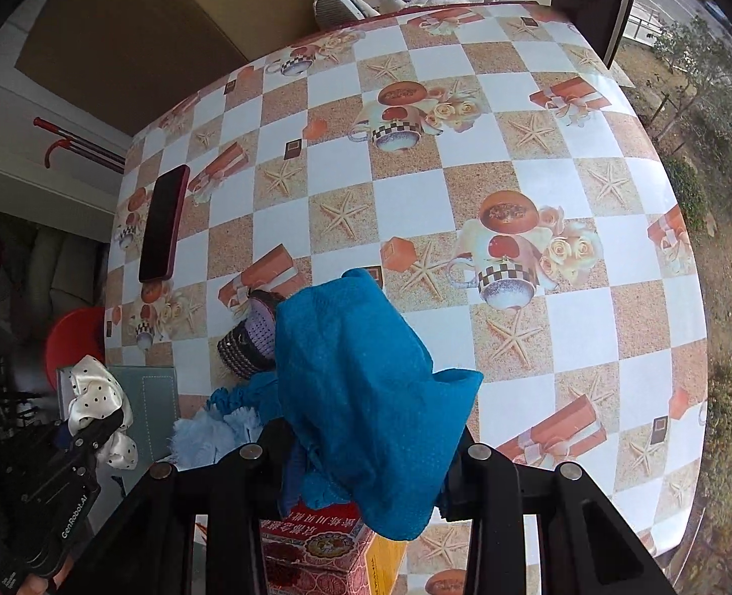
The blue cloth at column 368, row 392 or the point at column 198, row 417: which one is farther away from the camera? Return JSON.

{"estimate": "point at column 198, row 417"}

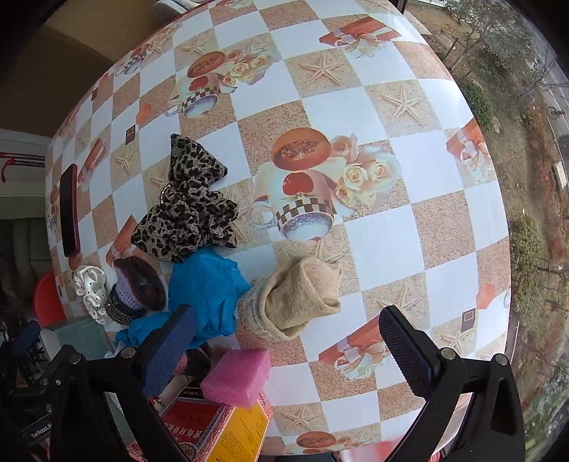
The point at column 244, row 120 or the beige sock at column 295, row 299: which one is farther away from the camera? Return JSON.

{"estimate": "point at column 244, row 120"}

